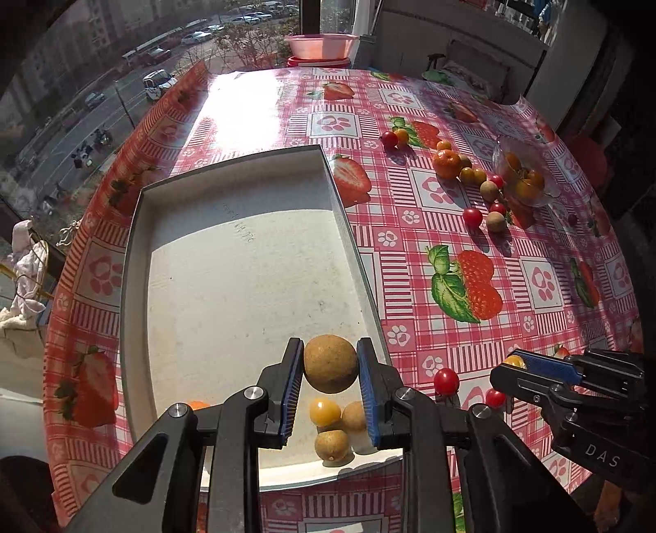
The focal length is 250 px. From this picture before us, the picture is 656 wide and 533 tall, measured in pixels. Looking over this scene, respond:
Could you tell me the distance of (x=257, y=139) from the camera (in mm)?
294

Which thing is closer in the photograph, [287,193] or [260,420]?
[260,420]

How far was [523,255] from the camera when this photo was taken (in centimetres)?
24.4

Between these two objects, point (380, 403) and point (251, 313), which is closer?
point (380, 403)

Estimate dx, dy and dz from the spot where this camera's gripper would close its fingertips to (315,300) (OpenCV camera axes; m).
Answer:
(-0.012, -0.018, 0.078)

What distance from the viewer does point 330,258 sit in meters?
0.22

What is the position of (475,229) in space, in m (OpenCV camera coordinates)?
(0.166, -0.058, 0.252)

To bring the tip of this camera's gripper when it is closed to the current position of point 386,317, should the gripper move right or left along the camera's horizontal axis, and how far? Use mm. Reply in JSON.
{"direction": "right", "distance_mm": 48}

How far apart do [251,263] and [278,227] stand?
4.4 centimetres

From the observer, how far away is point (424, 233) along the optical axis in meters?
0.24

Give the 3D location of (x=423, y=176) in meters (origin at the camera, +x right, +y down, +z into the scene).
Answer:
(0.115, -0.129, 0.280)

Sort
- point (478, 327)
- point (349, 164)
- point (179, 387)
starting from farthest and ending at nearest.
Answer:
point (349, 164), point (478, 327), point (179, 387)

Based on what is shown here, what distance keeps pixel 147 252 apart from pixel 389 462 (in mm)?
283

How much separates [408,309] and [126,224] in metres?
0.32

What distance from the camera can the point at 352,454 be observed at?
156 millimetres

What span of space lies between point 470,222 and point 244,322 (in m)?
0.25

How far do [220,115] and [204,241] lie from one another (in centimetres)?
25.8

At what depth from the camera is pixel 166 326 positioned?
192mm

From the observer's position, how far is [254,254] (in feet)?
0.72

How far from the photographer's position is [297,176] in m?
0.26

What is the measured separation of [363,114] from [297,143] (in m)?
0.13

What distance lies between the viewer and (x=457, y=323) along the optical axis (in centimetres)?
20.9

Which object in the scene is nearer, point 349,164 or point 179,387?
point 179,387

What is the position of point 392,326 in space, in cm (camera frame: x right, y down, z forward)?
(5.2, 3.9, 20.6)

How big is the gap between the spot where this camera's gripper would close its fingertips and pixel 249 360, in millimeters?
90

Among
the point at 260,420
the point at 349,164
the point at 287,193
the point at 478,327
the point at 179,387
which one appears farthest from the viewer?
the point at 349,164

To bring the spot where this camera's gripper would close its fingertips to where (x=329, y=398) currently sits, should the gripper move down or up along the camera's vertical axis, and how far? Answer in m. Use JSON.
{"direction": "down", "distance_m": 0.055}
